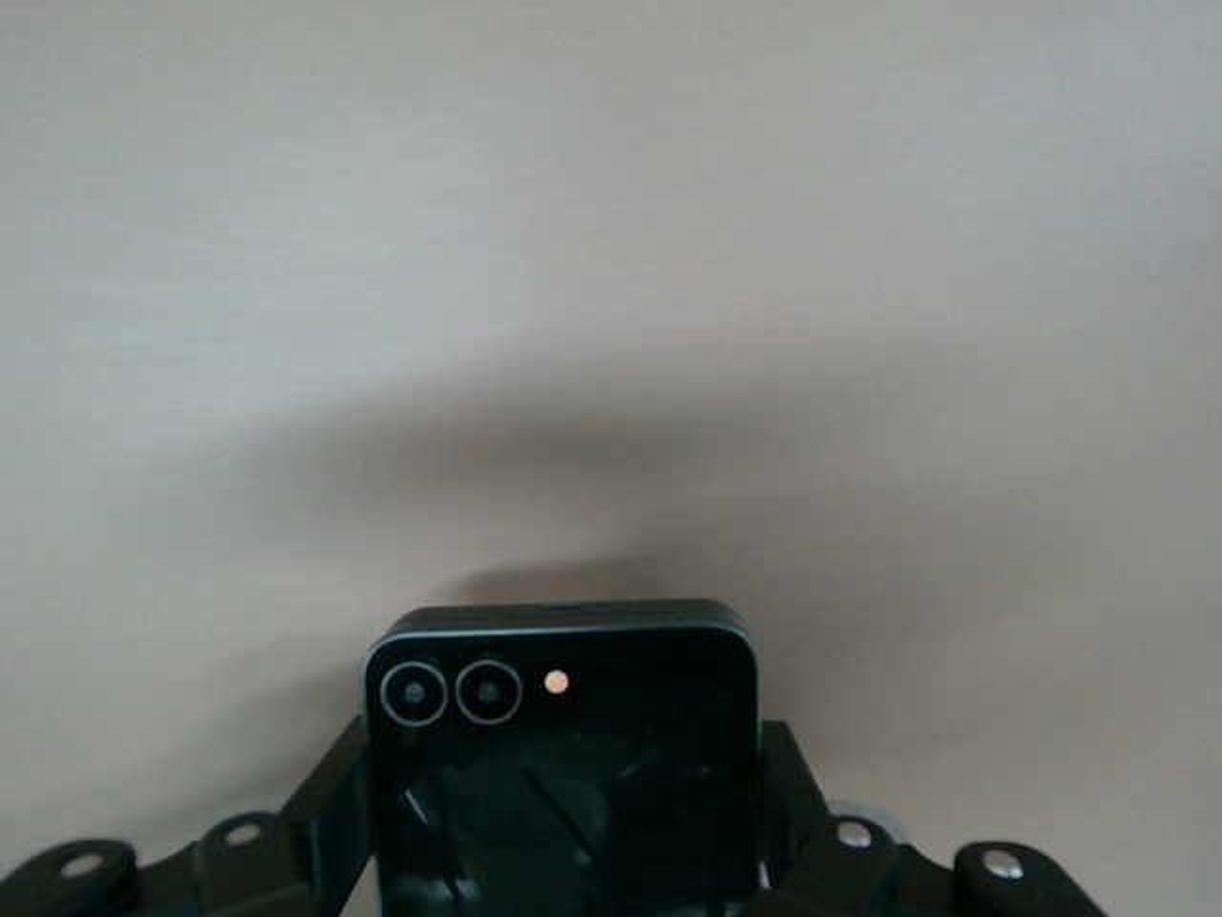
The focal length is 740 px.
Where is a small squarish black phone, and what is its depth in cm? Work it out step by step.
Position in the image: (566, 749)
Endpoints: (371, 758), (758, 758)
Size in pixels = 758 - 371 = 387 px
Actual size ≈ 7.0 cm
Depth = focal length × actual size / size in pixels = 740 × 7.0 / 387 = 13.4 cm
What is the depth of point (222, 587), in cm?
18.3
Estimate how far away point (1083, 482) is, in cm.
21.0
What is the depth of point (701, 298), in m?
0.196
